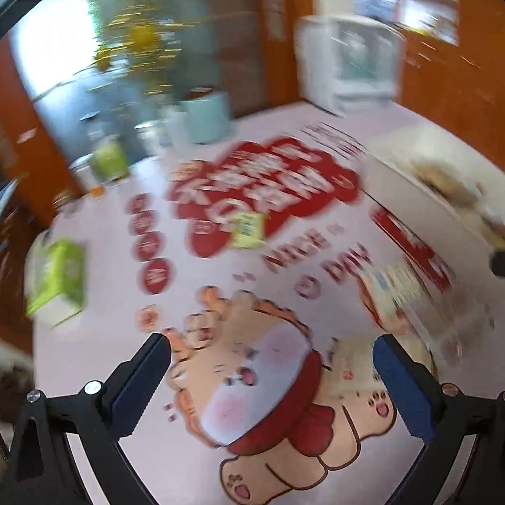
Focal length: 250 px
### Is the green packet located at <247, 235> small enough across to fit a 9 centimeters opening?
Yep.

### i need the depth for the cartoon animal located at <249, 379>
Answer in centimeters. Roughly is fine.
25 centimeters.

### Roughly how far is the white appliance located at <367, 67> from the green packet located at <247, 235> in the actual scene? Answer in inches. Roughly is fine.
23 inches.

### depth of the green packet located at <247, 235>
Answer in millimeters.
337 millimeters.

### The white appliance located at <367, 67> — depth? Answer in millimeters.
460 millimeters.

